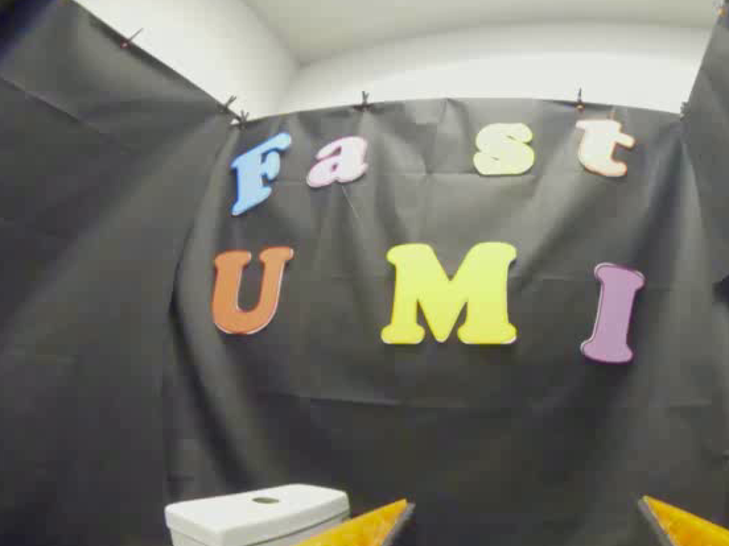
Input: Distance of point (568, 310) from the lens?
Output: 1.03 metres
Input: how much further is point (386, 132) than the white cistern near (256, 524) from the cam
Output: 0.98 metres
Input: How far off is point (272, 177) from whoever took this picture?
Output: 1.56 metres
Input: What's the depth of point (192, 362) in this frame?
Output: 1.38 metres
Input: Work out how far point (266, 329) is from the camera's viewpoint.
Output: 1.34 metres
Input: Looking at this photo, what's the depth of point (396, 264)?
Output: 1.25 metres
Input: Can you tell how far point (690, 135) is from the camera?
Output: 1.00 metres
